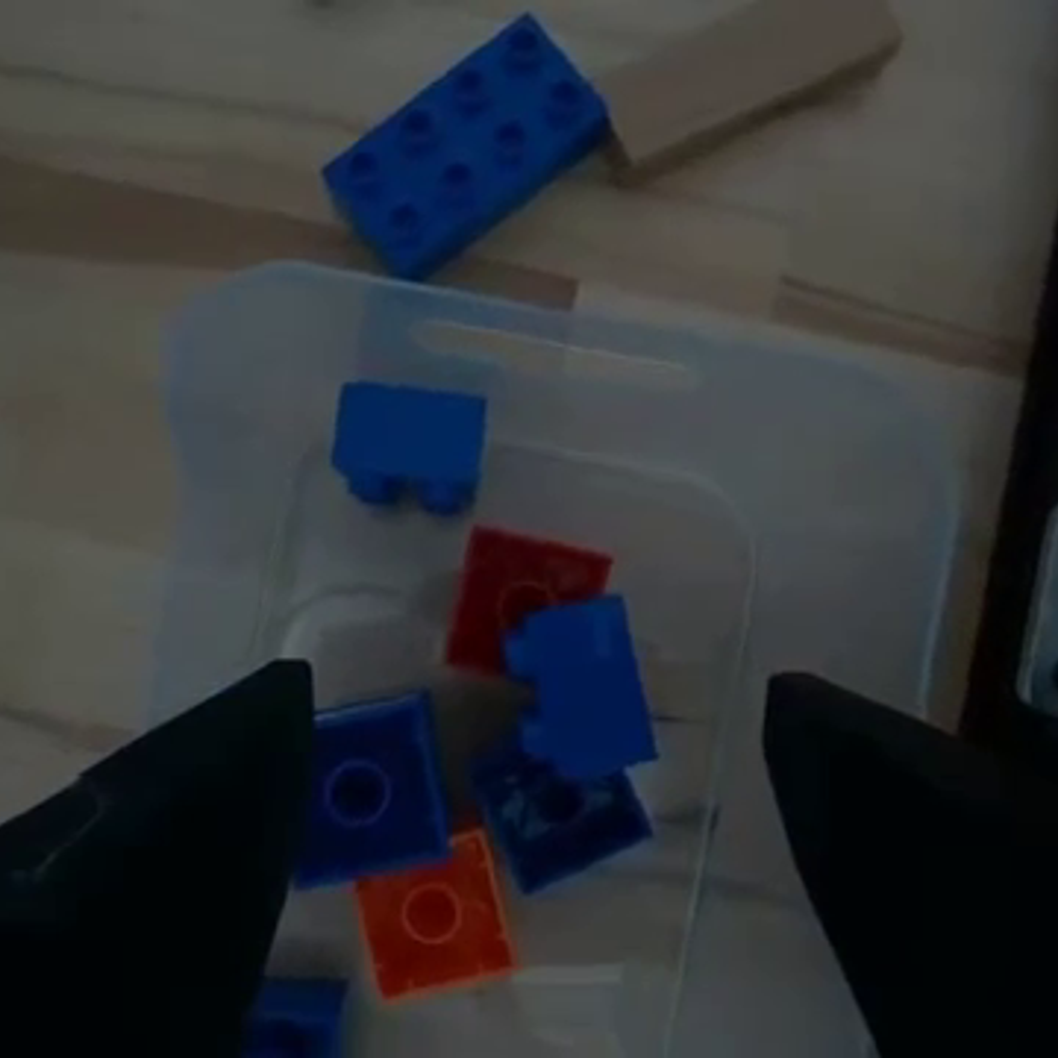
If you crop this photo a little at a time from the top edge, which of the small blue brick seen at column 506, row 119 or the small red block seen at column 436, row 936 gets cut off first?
The small blue brick.

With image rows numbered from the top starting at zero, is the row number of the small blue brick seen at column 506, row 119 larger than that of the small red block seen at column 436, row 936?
No.

